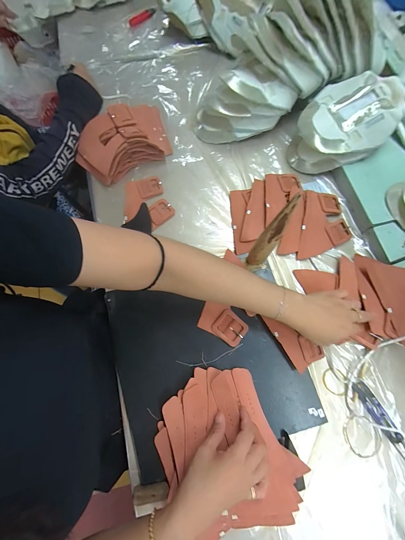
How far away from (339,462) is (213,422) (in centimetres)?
21.9

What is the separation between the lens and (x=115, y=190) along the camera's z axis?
0.53 meters

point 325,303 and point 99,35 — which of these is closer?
point 325,303

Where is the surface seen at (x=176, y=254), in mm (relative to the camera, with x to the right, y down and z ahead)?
(-33, -20, 303)

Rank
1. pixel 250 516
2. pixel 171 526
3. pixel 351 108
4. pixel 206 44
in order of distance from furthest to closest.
pixel 206 44, pixel 351 108, pixel 250 516, pixel 171 526

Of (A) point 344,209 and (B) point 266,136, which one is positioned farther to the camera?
(B) point 266,136

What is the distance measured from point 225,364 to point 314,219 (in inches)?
13.06

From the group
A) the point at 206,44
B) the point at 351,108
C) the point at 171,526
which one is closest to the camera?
the point at 171,526

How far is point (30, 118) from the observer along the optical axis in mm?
764

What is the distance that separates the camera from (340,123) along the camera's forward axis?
0.47 meters

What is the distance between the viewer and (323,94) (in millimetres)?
499

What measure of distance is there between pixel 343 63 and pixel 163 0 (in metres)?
0.49

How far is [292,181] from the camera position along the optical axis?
51.8cm

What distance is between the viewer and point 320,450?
38.4cm

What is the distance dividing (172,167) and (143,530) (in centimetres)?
59.6

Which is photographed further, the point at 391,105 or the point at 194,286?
the point at 391,105

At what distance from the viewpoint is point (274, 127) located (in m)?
0.56

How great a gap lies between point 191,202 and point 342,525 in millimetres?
598

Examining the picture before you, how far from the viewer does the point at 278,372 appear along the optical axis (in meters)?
0.40

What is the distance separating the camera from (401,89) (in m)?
0.47

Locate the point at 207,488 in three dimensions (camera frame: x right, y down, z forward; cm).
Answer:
(0.5, 25.7, 28.2)

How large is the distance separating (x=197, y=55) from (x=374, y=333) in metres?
0.79

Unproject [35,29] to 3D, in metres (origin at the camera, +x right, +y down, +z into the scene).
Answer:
(-0.562, -0.807, 0.804)
